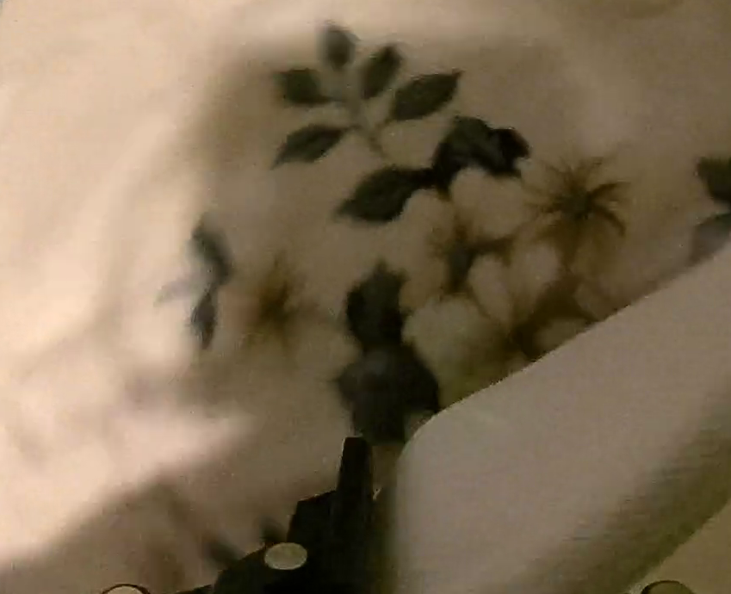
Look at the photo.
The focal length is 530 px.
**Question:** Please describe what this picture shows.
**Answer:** The picture shows a pale fabric printed with flowers and dark leaves, with a smooth, light-coloured object at the lower right and a dark gripper part at the bottom edge.

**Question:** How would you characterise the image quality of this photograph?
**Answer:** The image is blurry and grainy, with dim, warm lighting that is brighter on the left.

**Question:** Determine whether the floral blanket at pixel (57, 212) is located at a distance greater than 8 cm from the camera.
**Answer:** yes

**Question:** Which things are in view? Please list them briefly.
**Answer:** Floral fabric, a smooth pale object, a dark gripper part.

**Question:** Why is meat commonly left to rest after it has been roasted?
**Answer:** Resting allows the juices to redistribute, so that less liquid is lost when the meat is carved.

